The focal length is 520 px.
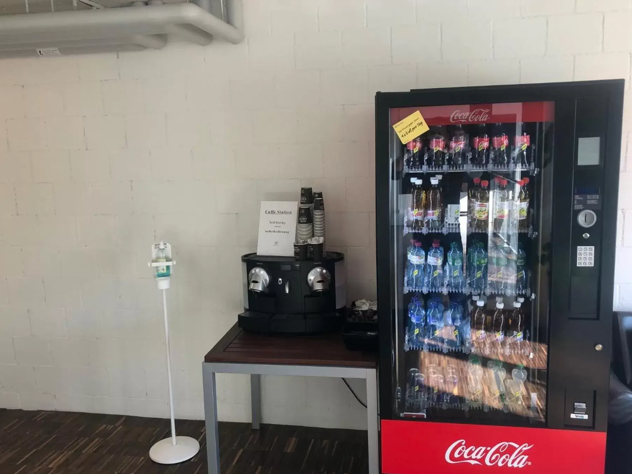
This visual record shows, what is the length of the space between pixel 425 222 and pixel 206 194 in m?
1.41

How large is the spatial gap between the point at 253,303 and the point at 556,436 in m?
1.51

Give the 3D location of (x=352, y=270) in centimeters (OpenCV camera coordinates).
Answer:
(21, 20, 303)

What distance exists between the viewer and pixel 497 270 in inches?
90.3

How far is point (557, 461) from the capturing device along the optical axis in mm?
2200

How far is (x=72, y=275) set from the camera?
338 centimetres

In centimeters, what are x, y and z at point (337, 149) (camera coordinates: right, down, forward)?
(12, -50, 296)

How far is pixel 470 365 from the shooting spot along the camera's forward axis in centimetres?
239

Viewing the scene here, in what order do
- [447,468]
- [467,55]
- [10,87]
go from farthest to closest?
[10,87]
[467,55]
[447,468]

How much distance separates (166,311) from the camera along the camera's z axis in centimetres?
311

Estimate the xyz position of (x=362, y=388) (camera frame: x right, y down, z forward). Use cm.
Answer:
(28, 90, 312)

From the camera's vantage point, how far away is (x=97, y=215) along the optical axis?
3.28 metres

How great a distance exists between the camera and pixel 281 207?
114 inches

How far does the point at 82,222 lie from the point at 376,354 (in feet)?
6.79

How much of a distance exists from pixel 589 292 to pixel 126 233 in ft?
8.43

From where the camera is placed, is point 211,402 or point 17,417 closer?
point 211,402

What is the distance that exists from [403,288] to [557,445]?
0.91 meters

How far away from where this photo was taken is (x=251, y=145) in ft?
10.00

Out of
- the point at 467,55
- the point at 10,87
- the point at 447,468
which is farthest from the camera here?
the point at 10,87

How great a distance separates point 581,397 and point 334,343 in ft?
3.58

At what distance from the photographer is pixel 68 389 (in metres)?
3.52

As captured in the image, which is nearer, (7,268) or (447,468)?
(447,468)

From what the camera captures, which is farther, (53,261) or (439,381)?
(53,261)
